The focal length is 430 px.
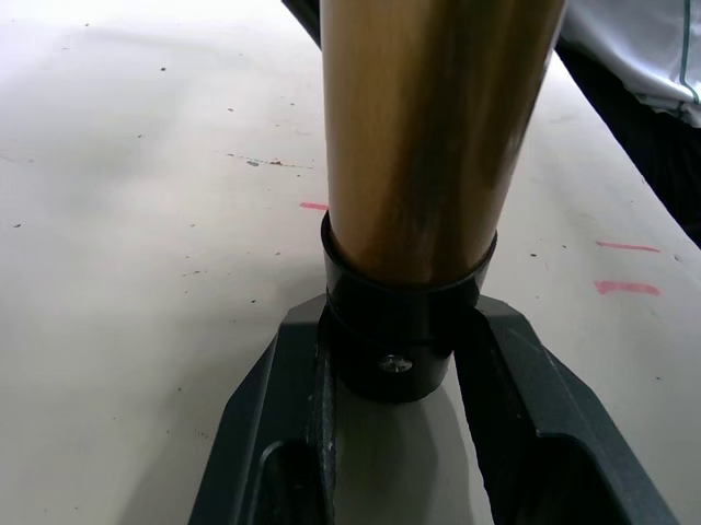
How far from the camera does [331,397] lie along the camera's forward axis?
0.266 feet

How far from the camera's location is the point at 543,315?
0.416 ft

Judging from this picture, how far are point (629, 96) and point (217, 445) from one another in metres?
0.731

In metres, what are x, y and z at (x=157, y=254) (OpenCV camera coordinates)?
(-0.056, -0.002, 0.124)

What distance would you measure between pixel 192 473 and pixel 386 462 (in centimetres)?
4.0

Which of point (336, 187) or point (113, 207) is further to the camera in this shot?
point (113, 207)

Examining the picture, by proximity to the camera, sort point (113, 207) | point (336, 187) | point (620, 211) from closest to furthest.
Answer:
point (336, 187) < point (113, 207) < point (620, 211)

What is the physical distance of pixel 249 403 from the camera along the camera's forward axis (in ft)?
0.219

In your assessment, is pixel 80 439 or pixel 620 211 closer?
pixel 80 439

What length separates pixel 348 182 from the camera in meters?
0.063

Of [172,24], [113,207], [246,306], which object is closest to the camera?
[246,306]

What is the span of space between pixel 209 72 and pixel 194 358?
158mm

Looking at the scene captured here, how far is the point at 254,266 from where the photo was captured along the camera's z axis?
0.126m

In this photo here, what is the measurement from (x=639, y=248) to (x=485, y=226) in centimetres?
12.0

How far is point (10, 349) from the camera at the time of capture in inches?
3.84

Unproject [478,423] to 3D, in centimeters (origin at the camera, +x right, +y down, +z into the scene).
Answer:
(2.3, 2.9, 7.8)

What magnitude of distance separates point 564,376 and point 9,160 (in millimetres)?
177

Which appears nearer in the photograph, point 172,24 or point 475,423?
point 475,423

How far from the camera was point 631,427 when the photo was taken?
104 mm

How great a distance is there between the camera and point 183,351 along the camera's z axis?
10.3cm

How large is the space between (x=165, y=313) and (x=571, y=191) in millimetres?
157

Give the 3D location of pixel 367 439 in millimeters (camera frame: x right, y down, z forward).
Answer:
(4, 39, 94)

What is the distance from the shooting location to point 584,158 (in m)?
0.193
